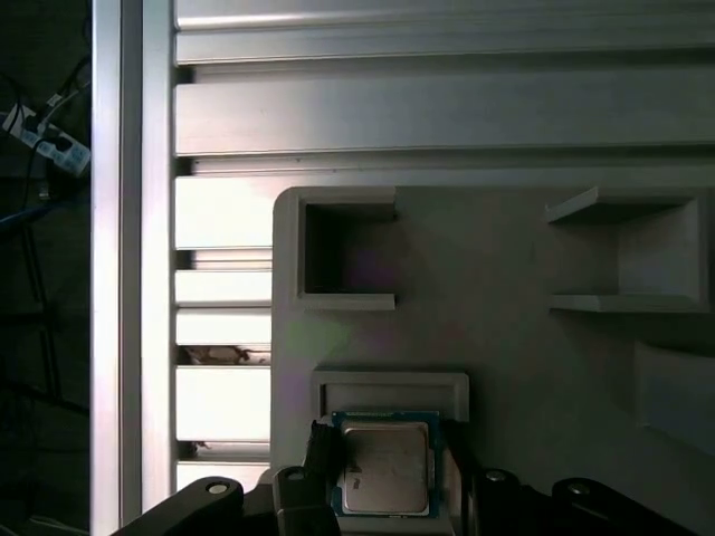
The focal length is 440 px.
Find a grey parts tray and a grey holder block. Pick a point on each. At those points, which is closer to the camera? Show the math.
Grey parts tray: at (473, 262), depth ≈ 17.2 cm
Grey holder block: at (656, 228), depth ≈ 14.7 cm
Compare the depths: 14.7 < 17.2
Closer: grey holder block
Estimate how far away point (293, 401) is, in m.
0.174
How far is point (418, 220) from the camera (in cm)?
17.3
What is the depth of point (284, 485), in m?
0.109
